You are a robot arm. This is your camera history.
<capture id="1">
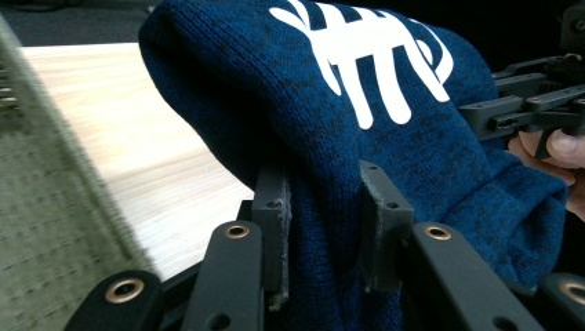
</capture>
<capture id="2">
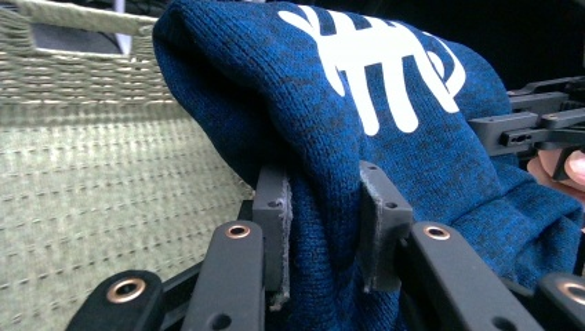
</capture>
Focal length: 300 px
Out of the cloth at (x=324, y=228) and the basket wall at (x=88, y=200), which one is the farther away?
the basket wall

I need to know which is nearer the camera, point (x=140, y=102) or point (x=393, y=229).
point (x=393, y=229)

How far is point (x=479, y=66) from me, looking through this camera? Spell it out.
nineteen centimetres

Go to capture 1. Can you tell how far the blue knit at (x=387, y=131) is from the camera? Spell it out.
fourteen centimetres

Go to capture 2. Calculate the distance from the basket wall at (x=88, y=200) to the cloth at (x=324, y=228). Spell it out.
twenty-seven centimetres

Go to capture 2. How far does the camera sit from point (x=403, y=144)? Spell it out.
fourteen centimetres

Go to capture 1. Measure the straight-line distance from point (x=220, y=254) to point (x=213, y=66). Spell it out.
five centimetres

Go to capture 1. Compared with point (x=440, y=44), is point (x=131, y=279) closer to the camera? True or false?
true

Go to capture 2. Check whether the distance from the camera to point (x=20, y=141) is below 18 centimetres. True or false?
false

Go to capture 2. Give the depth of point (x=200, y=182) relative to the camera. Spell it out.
thirty-four centimetres

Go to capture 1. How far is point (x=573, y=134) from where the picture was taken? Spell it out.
nineteen centimetres

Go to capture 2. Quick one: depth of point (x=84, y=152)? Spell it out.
thirty-one centimetres

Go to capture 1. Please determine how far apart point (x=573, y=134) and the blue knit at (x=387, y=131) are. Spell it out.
fourteen centimetres

